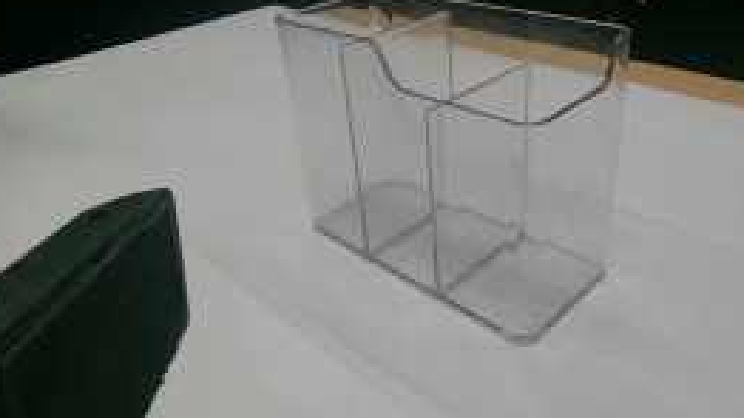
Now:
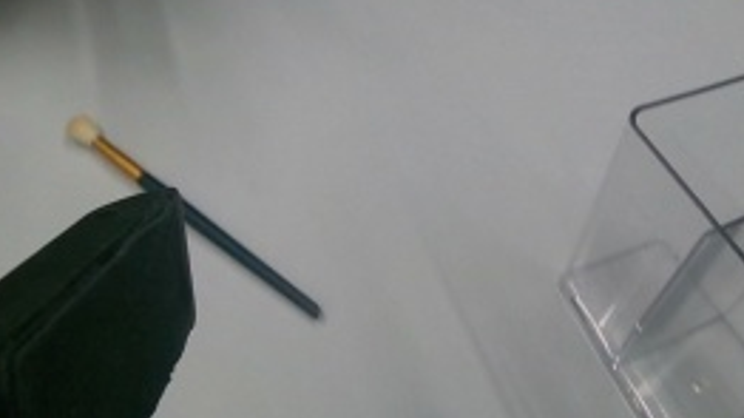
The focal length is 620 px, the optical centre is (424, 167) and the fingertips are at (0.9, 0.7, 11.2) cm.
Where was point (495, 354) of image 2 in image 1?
[265, 288]
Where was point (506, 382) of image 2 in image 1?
[280, 302]
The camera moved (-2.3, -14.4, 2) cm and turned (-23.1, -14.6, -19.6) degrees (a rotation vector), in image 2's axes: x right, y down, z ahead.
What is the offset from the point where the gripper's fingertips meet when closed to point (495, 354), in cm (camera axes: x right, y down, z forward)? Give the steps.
Match in image 1: (265, 288)
Lens distortion: small
Corrected for the turn = (265, 288) rotated by (23.1, 14.6, 19.6) degrees = (436, 5)
Shift in y = 5 - 354 = -349 px
Pixels from centre = 5 - 167 = -162 px
Depth = (focal length × move down - pixels from centre × move ahead) / shift = (620 × (-14.4) - (-162) × 2) / (-349) = (-8928 - (-324)) / (-349) = -8604 / (-349) = 24.7 cm
Right of the camera = (x - centre x) × depth / focal length = (495 - 424) × 24.7 / 620 = 2.8 cm
Down from the camera = (y - centre y) × depth / focal length = (354 - 167) × 24.7 / 620 = 7.4 cm
Offset = (right, down, depth) - fingertips = (2.8, 7.4, 24.7) - (0.9, 0.7, 11.2) = (1.9, 6.7, 13.5) cm
Between the fingers? no
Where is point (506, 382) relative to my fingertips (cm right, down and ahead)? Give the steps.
Match in image 1: (280, 302)
Lens distortion: small
Corrected for the turn = (280, 302) rotated by (23.1, 14.6, 19.6) degrees = (446, 24)
Shift in y = 24 - 382 = -358 px
Pixels from centre = 24 - 167 = -143 px
Depth = (focal length × move down - pixels from centre × move ahead) / shift = (620 × (-14.4) - (-143) × 2) / (-358) = (-8928 - (-286)) / (-358) = -8642 / (-358) = 24.1 cm
Right of the camera = (x - centre x) × depth / focal length = (506 - 424) × 24.1 / 620 = 3.2 cm
Down from the camera = (y - centre y) × depth / focal length = (382 - 167) × 24.1 / 620 = 8.4 cm
Offset = (right, down, depth) - fingertips = (3.2, 8.4, 24.1) - (0.9, 0.7, 11.2) = (2.3, 7.7, 12.9) cm
Between the fingers? no
